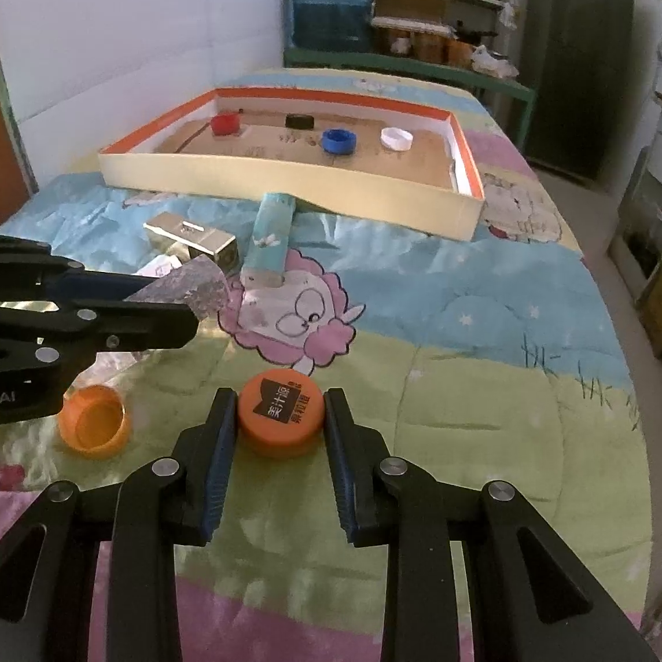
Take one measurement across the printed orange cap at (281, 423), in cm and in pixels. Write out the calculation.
True size ≈ 3.1 cm
Edge pixels: (281, 368), (281, 458)
Size in pixels = 458 - 368 = 90 px
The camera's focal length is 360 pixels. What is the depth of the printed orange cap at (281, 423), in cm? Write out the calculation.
Distance from the camera = focal length · true size / size in pixels = 360 · 3.1 / 90 = 12.4 cm
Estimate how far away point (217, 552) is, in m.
0.10
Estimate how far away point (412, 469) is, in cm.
7.5
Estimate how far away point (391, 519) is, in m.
0.07
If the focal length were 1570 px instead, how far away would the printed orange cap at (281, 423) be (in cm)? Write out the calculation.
Distance from the camera = focal length · true size / size in pixels = 1570 · 3.1 / 90 = 54.1 cm
